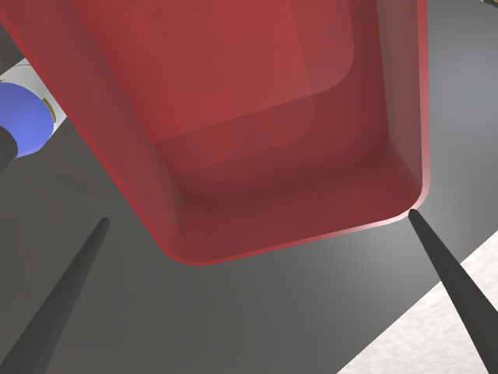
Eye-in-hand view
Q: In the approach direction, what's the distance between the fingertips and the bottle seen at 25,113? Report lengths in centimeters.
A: 9.7 cm.
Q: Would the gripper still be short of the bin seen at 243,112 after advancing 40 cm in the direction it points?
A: No.
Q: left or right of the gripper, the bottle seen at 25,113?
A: Left.
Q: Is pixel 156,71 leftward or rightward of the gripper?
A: Left.
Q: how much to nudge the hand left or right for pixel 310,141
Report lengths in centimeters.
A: Right by 5.1 cm.
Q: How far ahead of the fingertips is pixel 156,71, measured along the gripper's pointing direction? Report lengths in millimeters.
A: 178 mm.
